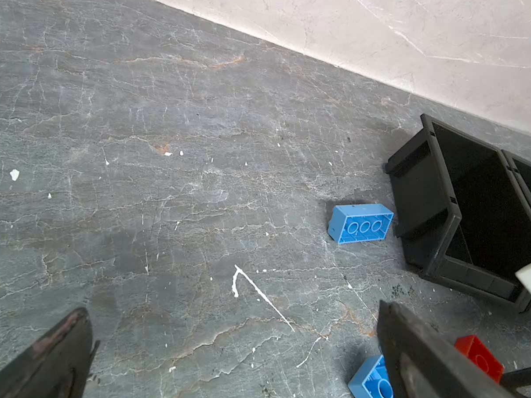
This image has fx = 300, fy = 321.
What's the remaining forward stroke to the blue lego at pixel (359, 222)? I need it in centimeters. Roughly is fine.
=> Close to 18cm.
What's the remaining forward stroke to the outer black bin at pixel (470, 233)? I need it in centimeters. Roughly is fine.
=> Close to 23cm.
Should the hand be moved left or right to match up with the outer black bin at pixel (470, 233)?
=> Right, no doubt.
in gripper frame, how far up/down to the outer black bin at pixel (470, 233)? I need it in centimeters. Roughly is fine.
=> You'd move 16cm down.
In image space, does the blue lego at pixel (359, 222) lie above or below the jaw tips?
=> The blue lego at pixel (359, 222) appears above the jaw tips in the photo.
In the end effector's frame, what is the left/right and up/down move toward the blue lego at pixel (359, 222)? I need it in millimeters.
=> Go 126mm to the right and 102mm down.
